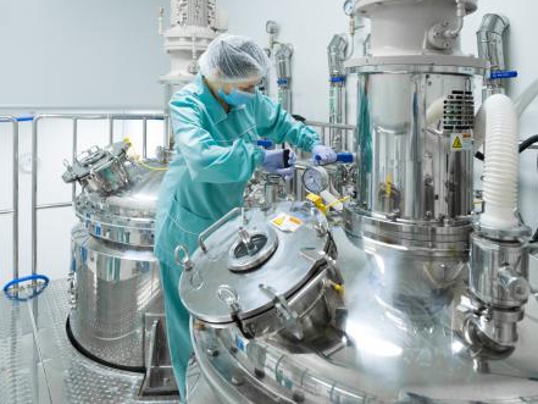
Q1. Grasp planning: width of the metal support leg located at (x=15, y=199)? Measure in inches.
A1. Best guess: 1.6 in.

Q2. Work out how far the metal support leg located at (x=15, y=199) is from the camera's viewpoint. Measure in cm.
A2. Looks like 410.4 cm.

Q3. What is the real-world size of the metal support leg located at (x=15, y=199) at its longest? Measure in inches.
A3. Around 41.2 in, longest side.

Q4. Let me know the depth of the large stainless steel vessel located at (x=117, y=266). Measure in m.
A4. 3.105 m.

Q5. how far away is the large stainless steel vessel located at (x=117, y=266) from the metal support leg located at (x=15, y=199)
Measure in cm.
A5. Just about 136.5 cm.

